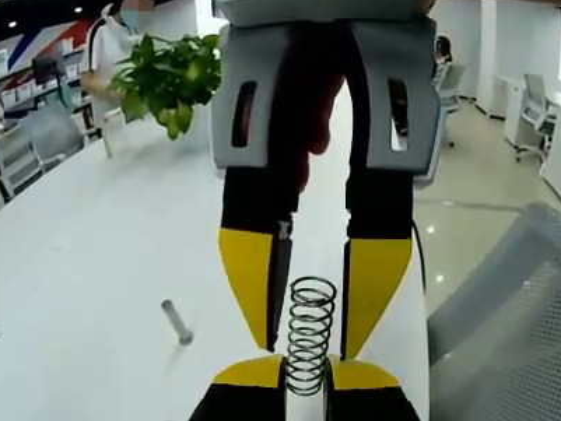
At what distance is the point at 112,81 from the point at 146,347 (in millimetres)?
641

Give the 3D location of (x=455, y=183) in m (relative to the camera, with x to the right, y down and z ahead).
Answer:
(1.356, -0.220, 2.020)

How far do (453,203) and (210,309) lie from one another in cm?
196.5

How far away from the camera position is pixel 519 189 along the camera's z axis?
1.864 metres

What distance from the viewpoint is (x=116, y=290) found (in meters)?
0.352

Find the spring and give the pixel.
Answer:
[311,332]

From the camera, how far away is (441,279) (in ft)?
4.213

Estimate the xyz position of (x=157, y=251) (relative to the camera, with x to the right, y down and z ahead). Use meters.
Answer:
(-0.187, 0.059, 0.418)

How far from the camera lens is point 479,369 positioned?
200 millimetres

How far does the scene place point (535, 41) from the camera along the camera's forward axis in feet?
8.469

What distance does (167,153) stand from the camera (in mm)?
792

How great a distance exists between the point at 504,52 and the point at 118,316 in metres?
4.910

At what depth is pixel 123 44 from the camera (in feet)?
3.877

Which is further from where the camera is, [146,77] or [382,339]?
[146,77]

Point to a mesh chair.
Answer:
[542, 336]

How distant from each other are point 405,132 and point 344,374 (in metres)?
0.084

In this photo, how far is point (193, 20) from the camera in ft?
16.554

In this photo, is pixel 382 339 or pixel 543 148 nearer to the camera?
pixel 382 339

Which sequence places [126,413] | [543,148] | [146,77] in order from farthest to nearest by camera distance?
[543,148] > [146,77] > [126,413]
